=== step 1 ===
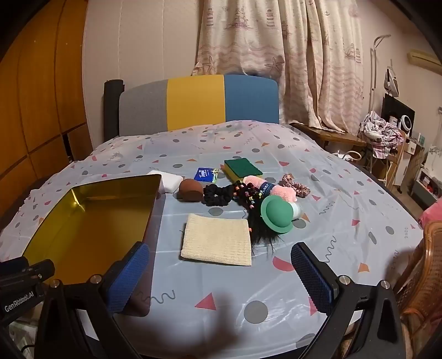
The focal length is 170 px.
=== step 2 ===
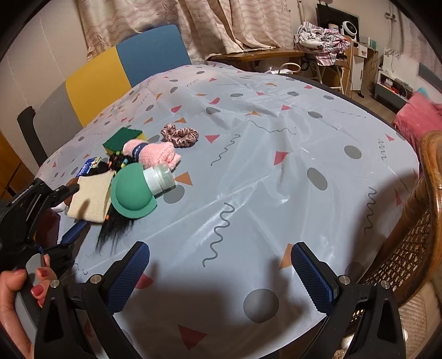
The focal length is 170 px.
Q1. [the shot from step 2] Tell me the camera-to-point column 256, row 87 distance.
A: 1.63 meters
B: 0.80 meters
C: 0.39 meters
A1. C

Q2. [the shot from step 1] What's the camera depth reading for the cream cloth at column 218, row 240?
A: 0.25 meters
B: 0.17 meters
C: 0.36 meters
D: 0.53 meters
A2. A

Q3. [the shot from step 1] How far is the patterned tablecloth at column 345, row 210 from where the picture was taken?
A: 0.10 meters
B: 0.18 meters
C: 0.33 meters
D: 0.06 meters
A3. C

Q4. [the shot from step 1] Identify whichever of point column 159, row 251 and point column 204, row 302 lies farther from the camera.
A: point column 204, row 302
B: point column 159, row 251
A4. B

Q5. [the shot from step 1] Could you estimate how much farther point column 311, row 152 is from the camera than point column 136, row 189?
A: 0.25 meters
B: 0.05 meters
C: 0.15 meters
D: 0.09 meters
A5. A

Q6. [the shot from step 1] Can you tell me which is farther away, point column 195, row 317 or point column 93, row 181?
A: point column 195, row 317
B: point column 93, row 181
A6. B

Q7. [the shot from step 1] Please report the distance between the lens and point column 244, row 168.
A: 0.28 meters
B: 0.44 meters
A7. B

